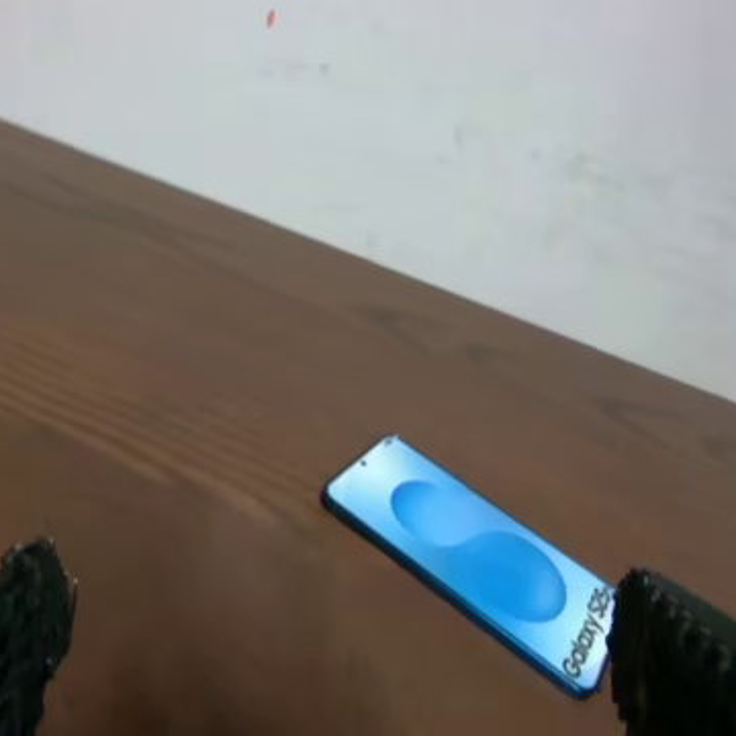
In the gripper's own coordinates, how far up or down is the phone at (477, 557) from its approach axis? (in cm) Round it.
Down by 16 cm
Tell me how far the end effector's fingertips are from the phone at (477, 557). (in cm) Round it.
About 26 cm
